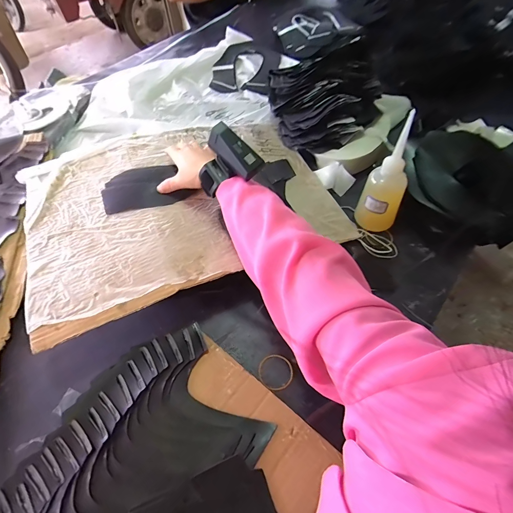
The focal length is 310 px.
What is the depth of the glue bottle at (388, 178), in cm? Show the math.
Edges: (413, 109), (369, 231)
Actual span ~ 19.4 cm
Span in pixels = sqrt((413 - 369)**2 + (231 - 109)**2) = 130 px
Depth = focal length * actual span / span in pixels = 310 * 19.4 / 130 = 46.3 cm
